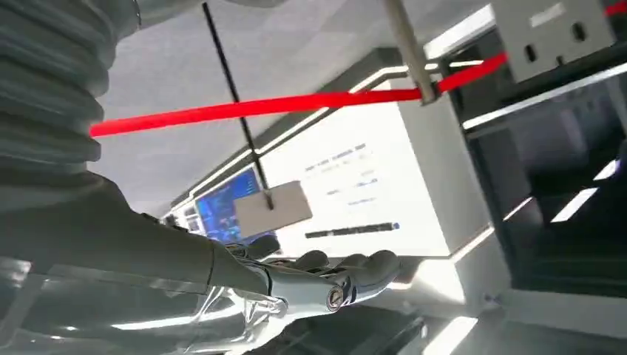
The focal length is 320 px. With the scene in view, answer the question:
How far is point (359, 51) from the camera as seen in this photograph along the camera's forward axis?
2.999m

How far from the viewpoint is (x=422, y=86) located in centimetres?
130.0

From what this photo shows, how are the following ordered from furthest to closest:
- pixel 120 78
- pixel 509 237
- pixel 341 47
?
pixel 509 237 → pixel 341 47 → pixel 120 78

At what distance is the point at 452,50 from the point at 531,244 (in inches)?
102.44

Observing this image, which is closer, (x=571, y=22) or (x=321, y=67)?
(x=571, y=22)

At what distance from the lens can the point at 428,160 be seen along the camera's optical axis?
3.188 meters

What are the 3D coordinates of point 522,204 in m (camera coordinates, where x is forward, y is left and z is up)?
(4.119, -2.701, -0.318)

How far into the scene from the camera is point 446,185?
10.718ft

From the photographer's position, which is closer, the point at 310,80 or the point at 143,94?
the point at 143,94

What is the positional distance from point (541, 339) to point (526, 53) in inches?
123.01

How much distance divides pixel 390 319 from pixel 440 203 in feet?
5.866

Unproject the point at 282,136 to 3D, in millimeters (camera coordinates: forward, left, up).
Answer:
(4569, 460, 621)

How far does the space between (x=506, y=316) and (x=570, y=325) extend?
21.20 inches

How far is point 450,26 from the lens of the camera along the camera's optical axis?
3.190 m

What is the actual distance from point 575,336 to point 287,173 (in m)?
3.661

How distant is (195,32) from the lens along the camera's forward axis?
1.862 m

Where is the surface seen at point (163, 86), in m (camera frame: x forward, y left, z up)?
(2.384, 1.134, 0.698)

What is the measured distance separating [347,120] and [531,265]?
9.367 ft

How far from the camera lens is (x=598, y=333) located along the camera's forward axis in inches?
107.48

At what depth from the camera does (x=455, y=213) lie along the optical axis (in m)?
3.267

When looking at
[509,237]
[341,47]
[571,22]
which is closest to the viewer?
[571,22]

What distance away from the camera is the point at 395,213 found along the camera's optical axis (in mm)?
3413
